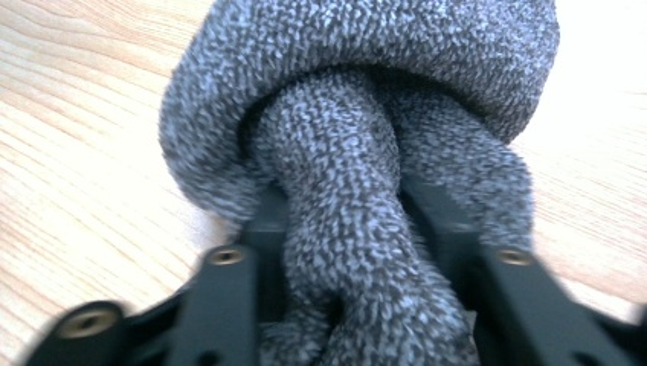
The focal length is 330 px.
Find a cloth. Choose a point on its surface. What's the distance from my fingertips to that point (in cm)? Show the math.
Where the fingertips would meet: pixel (348, 202), depth ≈ 11.2 cm
Cloth: pixel (344, 252), depth ≈ 6.4 cm
Ahead = object depth - fingertip depth = 6.4 - 11.2 = -4.8 cm
Right of the fingertips ≈ -0.5 cm
Down from the fingertips ≈ 0.7 cm
Distance = sqrt(ahead^2 + right^2 + down^2) = sqrt((-4.8)^2 + (-0.5)^2 + 0.7^2) = 4.9 cm
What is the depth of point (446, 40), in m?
0.07
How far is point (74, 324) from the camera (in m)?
0.06
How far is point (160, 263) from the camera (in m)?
0.11
